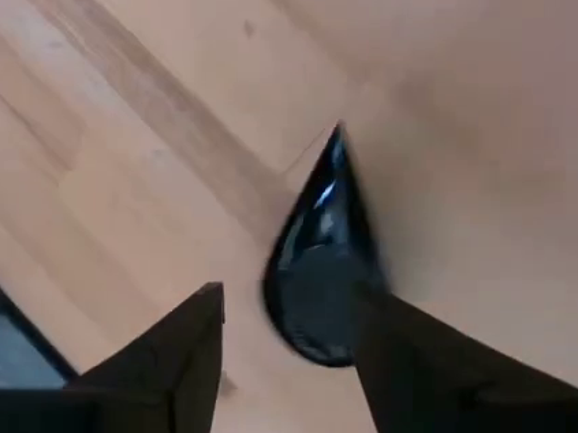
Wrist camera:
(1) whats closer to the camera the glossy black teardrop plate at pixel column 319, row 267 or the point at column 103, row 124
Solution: The glossy black teardrop plate at pixel column 319, row 267
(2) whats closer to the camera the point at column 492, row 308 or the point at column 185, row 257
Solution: The point at column 492, row 308
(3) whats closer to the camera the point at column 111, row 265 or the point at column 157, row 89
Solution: The point at column 157, row 89
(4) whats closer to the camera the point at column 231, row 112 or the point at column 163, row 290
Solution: The point at column 231, row 112
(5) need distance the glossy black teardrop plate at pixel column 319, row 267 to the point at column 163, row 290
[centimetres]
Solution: About 9.0 cm
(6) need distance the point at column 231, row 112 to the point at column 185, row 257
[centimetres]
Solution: About 7.1 cm
